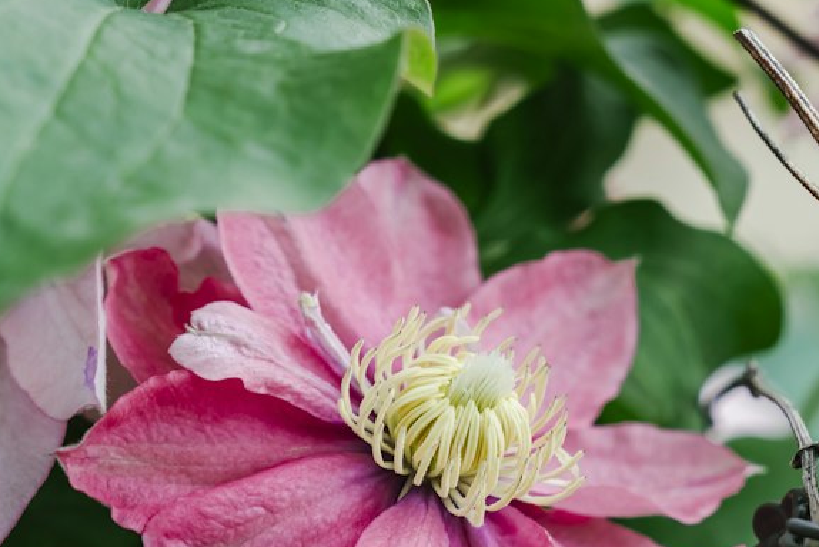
Q1. If I'm looking through this camera, how far away is the point at (153, 422), in cm?
A1. 42.6 cm

Q2. If I'm looking through this camera, how far away is the pink petal with darker vein at (190, 443), in cm?
A2. 43.0 cm

Q3. If I'm looking through this camera, how far away is the pink flower at (408, 493), in cm?
A3. 44.7 cm

Q4. If I'm looking through this camera, how far away is the point at (223, 510), in cm?
A4. 42.6 cm

